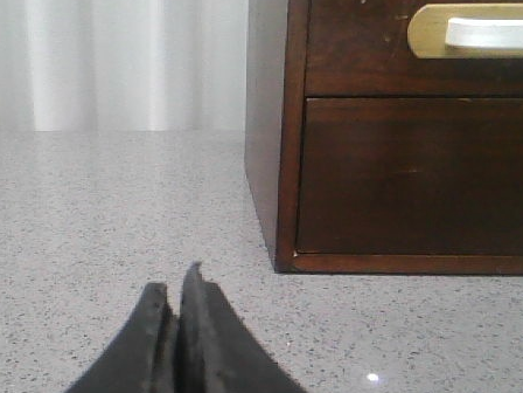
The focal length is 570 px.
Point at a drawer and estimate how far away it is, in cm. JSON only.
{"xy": [438, 177], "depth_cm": 34.8}
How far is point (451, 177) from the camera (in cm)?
34.8
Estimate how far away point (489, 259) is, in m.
0.36
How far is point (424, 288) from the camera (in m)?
0.35
